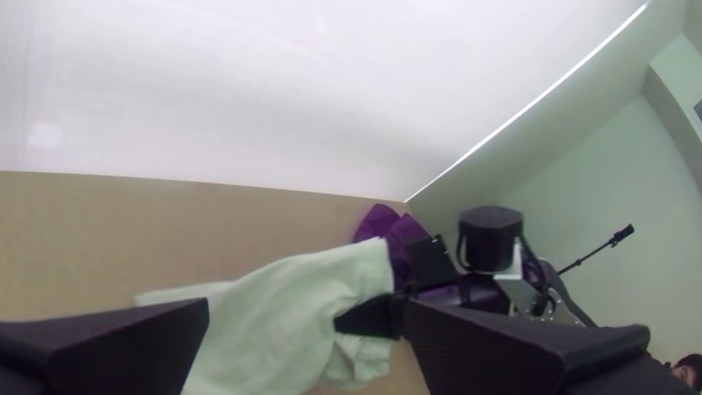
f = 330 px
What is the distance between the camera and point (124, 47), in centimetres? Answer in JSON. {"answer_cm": 35.0}
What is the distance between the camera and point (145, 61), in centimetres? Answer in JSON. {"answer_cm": 38.9}
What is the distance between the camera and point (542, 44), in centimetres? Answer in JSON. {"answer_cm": 75.1}
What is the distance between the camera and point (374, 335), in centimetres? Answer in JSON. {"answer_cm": 31.4}
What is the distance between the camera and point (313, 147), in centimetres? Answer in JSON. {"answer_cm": 75.9}
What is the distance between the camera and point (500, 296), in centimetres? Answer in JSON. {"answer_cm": 33.0}
